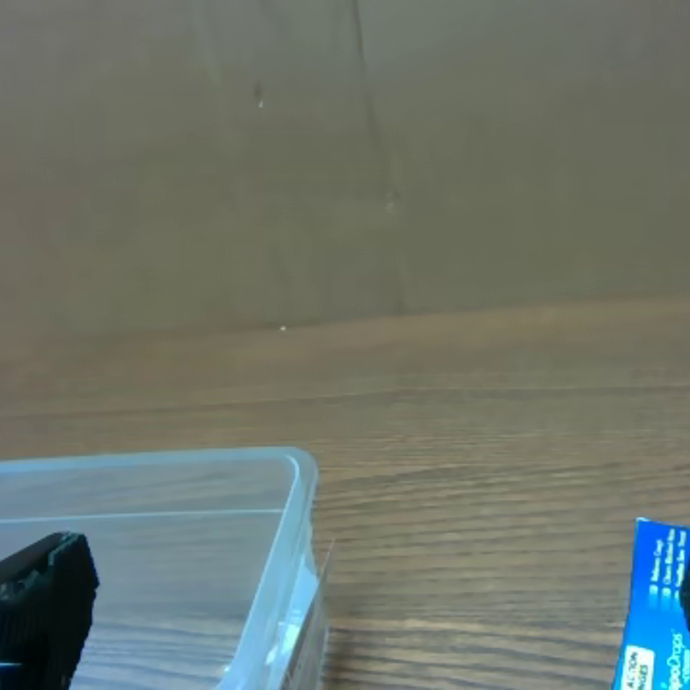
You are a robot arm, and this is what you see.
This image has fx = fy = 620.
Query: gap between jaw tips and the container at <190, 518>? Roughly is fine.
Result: roughly 23 centimeters
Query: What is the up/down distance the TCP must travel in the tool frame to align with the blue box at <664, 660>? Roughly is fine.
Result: 14 centimeters down
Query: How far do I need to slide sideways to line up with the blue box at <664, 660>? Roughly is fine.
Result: 11 centimeters to the right
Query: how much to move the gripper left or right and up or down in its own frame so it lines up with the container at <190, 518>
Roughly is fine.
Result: 9 centimeters to the left and 13 centimeters down
